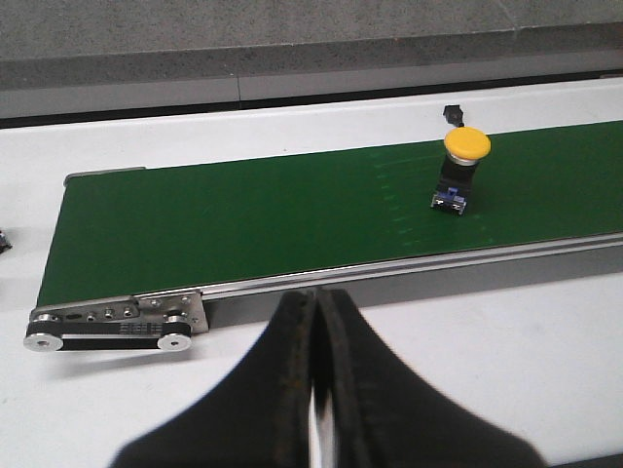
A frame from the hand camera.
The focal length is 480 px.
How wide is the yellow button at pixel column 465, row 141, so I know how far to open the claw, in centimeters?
3.7 cm.
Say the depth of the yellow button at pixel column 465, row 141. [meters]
0.398 m.
